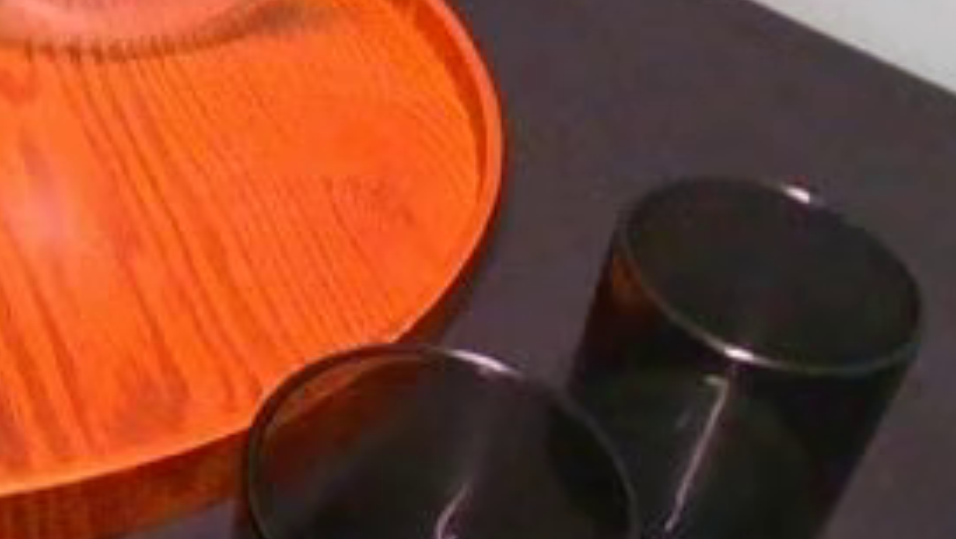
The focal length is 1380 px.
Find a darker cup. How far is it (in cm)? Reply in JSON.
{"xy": [761, 299], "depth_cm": 32.2}
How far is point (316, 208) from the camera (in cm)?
36.8
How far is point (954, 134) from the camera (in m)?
0.460
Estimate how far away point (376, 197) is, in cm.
37.5
